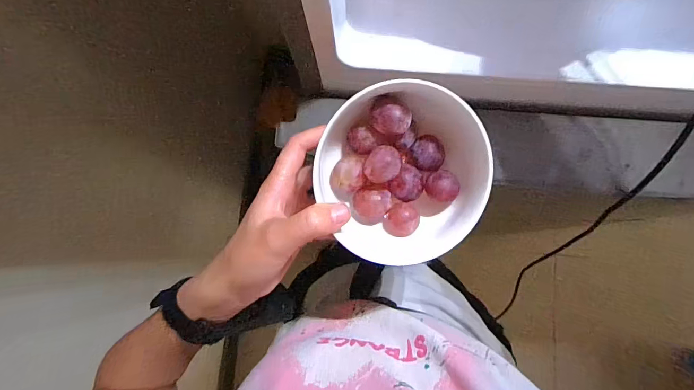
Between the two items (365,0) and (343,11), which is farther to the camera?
(365,0)

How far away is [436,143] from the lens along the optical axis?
268 mm

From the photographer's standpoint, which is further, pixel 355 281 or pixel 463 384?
pixel 355 281

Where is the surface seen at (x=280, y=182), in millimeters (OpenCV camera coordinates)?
(-48, -9, 260)

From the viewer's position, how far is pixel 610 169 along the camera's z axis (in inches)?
12.88

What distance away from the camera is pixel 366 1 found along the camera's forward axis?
339 mm

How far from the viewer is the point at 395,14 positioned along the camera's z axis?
0.358m

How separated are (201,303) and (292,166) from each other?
121 millimetres

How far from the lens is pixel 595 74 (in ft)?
0.963

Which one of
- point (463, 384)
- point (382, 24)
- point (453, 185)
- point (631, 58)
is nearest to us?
point (463, 384)

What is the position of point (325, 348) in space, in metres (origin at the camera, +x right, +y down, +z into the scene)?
(-0.017, 0.121, 0.282)

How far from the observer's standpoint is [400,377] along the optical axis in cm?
25.1

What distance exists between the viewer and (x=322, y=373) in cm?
26.3

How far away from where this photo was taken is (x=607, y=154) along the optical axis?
0.328 meters

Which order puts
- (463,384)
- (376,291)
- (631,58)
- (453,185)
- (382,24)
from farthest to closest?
(376,291) → (382,24) → (631,58) → (453,185) → (463,384)

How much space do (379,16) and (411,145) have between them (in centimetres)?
16.1

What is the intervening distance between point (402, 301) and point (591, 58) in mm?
301

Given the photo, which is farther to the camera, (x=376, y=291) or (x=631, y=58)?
(x=376, y=291)

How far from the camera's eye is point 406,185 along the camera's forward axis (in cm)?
26.7

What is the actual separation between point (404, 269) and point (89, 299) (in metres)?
0.506

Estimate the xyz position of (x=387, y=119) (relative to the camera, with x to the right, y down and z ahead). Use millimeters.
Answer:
(27, -51, 244)

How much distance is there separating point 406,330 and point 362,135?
0.162 meters

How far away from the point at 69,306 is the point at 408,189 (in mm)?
568
